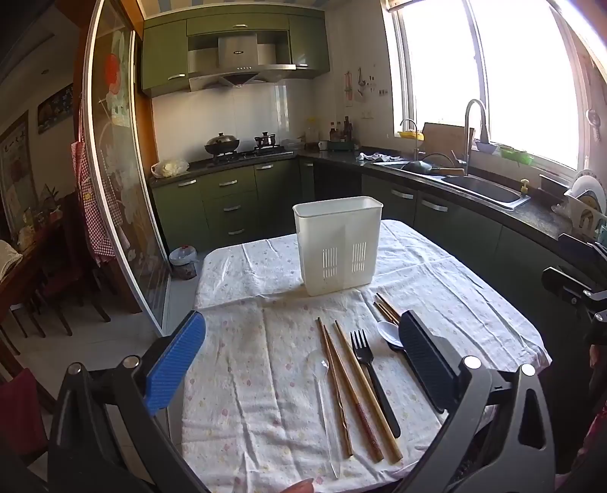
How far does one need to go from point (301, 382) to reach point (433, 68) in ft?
6.05

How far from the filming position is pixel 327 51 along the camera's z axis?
1686 millimetres

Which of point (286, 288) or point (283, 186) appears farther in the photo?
point (283, 186)

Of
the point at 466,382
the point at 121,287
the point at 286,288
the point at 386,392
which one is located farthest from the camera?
the point at 121,287

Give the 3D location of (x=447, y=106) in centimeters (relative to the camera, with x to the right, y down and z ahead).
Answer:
(96.2, -93.6, 110.1)

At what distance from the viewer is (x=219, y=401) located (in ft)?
0.79

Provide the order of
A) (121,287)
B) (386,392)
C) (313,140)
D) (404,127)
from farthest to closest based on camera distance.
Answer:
(313,140) > (404,127) > (121,287) > (386,392)

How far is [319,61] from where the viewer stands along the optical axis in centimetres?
171.8

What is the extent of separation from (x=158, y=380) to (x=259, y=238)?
2099 millimetres

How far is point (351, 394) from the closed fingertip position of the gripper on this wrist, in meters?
0.20

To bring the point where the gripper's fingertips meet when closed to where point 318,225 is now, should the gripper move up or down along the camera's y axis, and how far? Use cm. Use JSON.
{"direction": "up", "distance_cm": 6.9}

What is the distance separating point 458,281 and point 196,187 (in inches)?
71.84

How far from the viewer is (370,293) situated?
0.41 metres

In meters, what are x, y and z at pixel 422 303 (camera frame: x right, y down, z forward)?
(0.217, 0.100, 0.372)

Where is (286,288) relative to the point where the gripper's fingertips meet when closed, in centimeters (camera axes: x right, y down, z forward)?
(-2.9, 4.3, 31.4)

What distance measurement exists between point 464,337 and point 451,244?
0.59 meters

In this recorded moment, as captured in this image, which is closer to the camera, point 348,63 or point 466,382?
point 466,382

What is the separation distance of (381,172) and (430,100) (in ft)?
2.83

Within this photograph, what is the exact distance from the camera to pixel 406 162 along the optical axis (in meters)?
1.27

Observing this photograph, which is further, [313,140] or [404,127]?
[313,140]

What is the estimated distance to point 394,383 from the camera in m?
0.25

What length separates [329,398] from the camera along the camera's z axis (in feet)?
0.80

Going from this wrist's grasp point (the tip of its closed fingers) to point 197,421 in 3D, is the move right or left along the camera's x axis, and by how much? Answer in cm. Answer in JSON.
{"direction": "left", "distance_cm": 12.8}

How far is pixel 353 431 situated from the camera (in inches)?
7.81

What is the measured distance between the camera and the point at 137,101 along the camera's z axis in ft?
4.30

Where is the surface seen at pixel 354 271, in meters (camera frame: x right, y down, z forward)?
(0.096, 0.042, 0.411)

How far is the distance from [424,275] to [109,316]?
202.8cm
